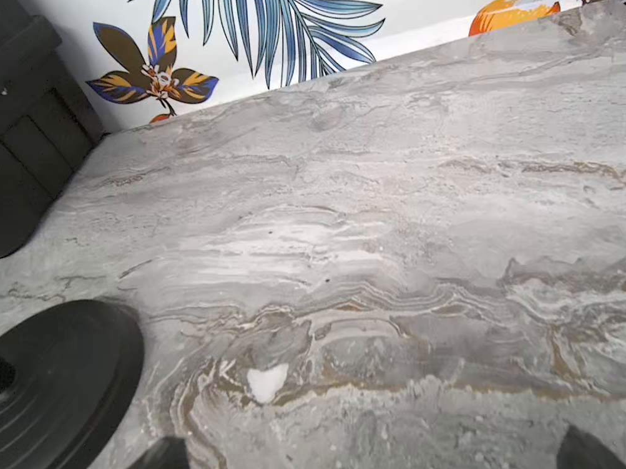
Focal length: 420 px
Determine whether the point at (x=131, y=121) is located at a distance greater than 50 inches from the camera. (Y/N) N
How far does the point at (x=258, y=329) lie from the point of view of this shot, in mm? Close to 243 millimeters.
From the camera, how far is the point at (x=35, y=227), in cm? Roughly 41.3 centimeters.
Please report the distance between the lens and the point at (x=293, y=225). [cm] Depth: 29.9 centimeters.
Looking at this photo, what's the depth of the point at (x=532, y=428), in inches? Roughly 6.0 inches from the viewpoint.
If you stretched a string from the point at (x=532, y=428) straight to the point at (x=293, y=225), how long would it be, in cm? That's roughly 19.1 centimeters.
